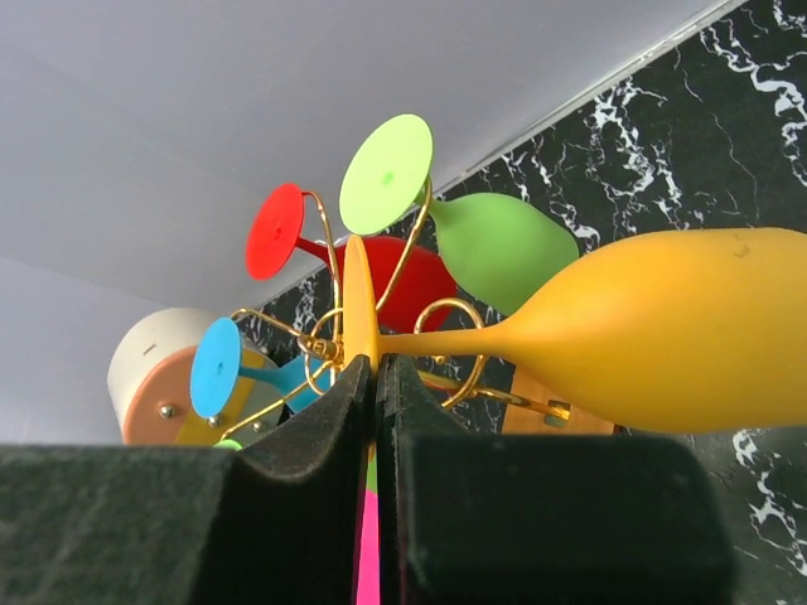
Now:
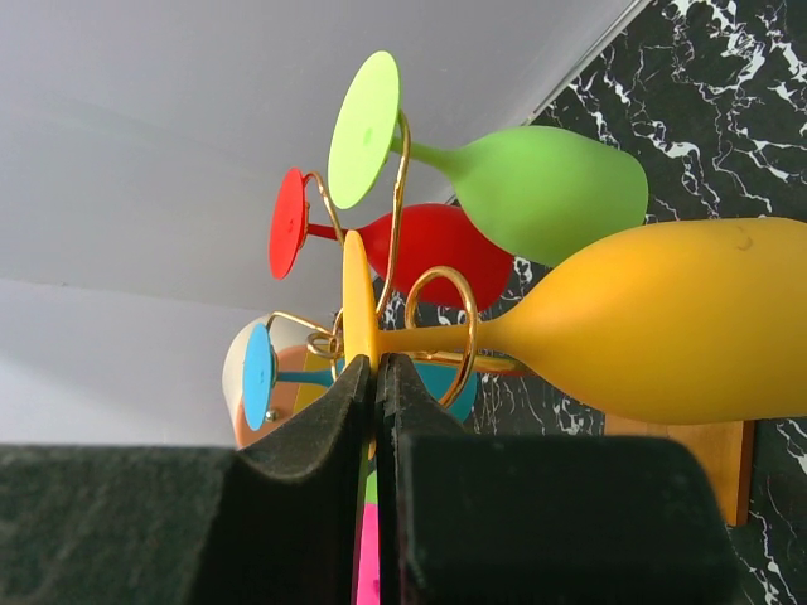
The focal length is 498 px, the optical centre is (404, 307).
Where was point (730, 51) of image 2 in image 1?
[630, 165]
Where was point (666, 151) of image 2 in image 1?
[574, 231]
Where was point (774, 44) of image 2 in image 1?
[661, 170]
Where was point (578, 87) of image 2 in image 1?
[509, 160]
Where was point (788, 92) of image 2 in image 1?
[666, 208]
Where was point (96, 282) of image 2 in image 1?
out of view
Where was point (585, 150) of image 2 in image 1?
[541, 224]
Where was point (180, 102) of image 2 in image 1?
[138, 80]
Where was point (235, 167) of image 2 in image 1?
[175, 155]
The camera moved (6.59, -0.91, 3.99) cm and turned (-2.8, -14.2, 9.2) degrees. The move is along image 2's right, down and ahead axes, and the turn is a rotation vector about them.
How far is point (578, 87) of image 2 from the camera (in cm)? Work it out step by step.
Match in image 1: (509, 160)
Lens distortion: small
With the camera's turn undone = (509, 160) rotated by (2.8, 14.2, -9.2) degrees = (620, 92)
Shift in x = 620 − 578 = 42 px
Pixels from centre = 620 − 404 = 216 px
Depth = (focal length × move right − pixels from centre × move ahead) / shift = (498 × 6.59 − 216 × 3.99) / 42 = (3281.82 − 861.84) / 42 = 2419.98 / 42 = 57.6 cm
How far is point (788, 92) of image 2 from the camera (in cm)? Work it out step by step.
Match in image 1: (666, 208)
Lens distortion: small
With the camera's turn undone = (666, 208) rotated by (2.8, 14.2, -9.2) degrees = (829, 101)
Shift in x = 829 − 788 = 41 px
Pixels from centre = 829 − 404 = 425 px
Depth = (focal length × move right − pixels from centre × move ahead) / shift = (498 × 6.59 − 425 × 3.99) / 41 = (3281.82 − 1695.75) / 41 = 1586.07 / 41 = 38.7 cm
